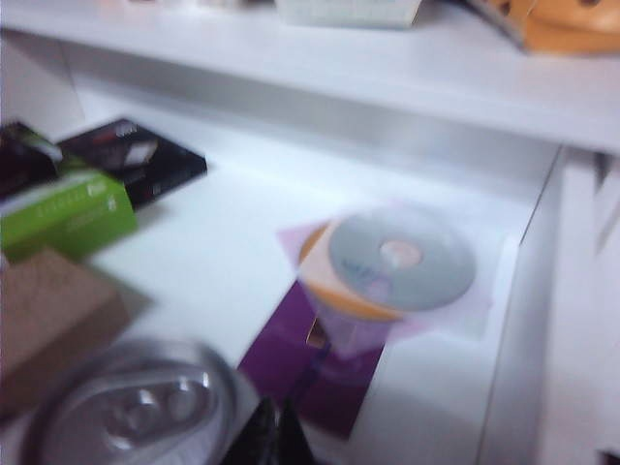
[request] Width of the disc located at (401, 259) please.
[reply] 12 cm
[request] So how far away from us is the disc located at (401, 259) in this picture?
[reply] 36 cm
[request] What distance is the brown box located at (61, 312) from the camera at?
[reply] 28 cm
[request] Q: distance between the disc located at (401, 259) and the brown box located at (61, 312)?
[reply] 25 cm
